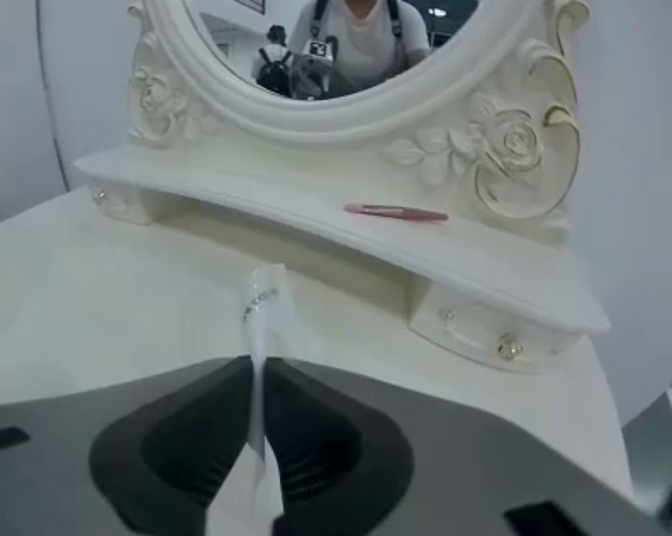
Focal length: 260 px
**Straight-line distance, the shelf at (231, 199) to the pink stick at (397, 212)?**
173 mm

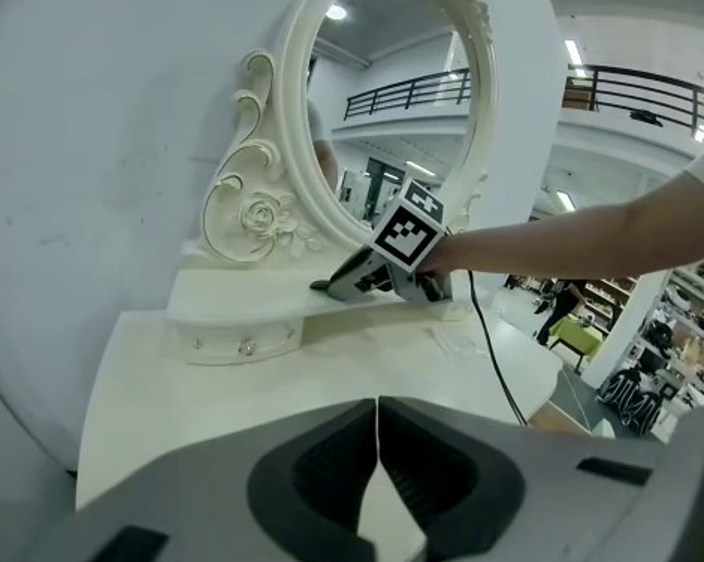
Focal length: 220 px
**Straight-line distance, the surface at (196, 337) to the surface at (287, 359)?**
136 mm

